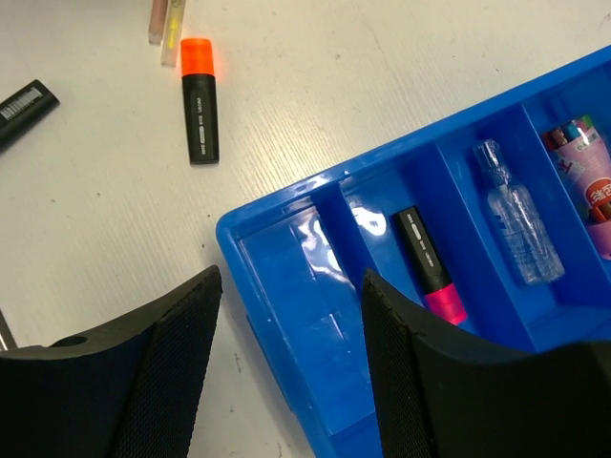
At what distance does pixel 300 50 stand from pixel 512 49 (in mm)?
212

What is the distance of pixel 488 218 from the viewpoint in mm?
340

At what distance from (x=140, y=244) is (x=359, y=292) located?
0.185m

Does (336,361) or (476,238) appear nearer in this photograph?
(476,238)

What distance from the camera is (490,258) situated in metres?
0.274

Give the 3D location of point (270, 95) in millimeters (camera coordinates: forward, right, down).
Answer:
(331, -31, -123)

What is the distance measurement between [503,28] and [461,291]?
0.871 ft

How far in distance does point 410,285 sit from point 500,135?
0.151 m

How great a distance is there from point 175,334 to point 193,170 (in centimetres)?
23.9

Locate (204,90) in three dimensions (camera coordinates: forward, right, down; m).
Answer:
(0.309, -0.084, -0.120)

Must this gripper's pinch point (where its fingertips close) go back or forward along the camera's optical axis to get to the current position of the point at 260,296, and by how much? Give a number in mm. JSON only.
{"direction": "forward", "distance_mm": 82}

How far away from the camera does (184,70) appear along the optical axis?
0.310 meters

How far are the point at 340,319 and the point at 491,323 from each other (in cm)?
12.5

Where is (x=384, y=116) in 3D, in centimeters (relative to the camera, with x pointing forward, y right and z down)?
(34.2, 7.2, -10.8)

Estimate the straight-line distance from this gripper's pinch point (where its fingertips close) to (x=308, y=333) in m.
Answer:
0.174

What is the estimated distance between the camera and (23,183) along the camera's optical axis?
298 mm

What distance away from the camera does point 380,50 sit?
34.9 centimetres

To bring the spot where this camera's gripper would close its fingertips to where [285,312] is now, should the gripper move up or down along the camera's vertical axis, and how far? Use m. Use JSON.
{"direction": "down", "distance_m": 0.048}

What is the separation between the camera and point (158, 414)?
88 millimetres

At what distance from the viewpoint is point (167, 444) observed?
3.70 inches

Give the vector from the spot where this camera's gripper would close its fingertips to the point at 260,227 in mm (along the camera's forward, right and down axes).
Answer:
(146, -30, -22)

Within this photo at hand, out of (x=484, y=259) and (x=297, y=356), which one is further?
(x=297, y=356)

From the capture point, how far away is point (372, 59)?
0.346 metres

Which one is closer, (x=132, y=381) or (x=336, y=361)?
(x=132, y=381)

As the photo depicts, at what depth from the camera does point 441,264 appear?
1.023ft

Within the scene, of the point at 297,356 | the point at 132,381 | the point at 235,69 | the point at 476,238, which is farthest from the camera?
the point at 235,69

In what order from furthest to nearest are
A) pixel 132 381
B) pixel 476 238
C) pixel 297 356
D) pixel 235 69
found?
1. pixel 235 69
2. pixel 297 356
3. pixel 476 238
4. pixel 132 381
